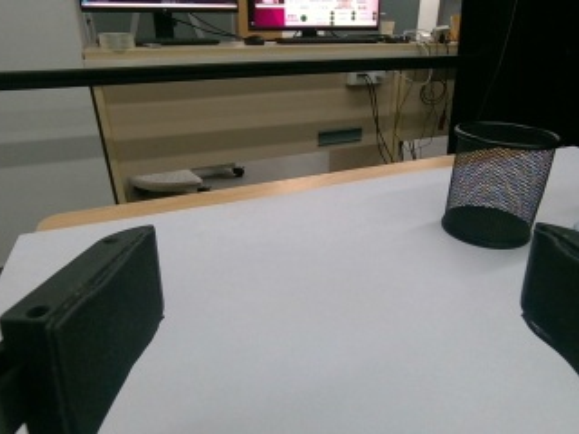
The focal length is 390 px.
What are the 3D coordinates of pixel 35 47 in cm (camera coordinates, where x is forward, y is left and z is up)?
(111.8, 71.7, 47.7)

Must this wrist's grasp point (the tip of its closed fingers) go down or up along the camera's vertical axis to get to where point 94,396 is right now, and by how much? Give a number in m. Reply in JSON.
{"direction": "down", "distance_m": 0.023}

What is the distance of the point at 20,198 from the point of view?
1262 mm

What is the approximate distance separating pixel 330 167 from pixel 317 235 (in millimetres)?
1828

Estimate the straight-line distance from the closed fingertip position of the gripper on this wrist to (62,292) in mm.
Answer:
69

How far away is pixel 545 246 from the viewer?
0.269ft

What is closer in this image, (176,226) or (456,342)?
(456,342)

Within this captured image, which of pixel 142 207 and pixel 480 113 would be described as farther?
pixel 480 113

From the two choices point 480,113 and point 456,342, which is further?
point 480,113

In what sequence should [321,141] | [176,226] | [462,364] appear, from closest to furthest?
[462,364]
[176,226]
[321,141]

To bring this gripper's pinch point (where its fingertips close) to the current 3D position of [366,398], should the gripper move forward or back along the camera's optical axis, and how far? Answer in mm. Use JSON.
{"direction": "forward", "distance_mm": 100}

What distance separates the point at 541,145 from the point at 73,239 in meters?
0.428

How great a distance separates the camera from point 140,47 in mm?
1273

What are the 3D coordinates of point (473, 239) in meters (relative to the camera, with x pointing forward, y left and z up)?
(0.361, -0.171, -0.021)

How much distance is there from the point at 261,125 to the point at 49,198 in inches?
30.34

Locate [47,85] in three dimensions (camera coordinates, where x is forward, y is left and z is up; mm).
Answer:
(934, 569, 309)

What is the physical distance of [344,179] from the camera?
57.5 cm

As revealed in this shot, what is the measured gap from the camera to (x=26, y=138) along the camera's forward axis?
1.210m

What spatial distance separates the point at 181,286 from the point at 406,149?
5.474 feet

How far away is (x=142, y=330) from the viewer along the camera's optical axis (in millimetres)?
84

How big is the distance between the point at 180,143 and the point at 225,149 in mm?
170

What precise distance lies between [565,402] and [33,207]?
1.465m

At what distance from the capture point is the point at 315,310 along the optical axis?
0.925 feet

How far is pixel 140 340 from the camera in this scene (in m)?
0.083

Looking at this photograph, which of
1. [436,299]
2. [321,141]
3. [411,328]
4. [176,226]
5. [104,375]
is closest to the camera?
[104,375]

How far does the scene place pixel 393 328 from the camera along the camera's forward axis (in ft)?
0.865

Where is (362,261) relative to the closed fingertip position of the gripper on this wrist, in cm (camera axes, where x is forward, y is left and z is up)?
(22.7, -5.1, -3.1)
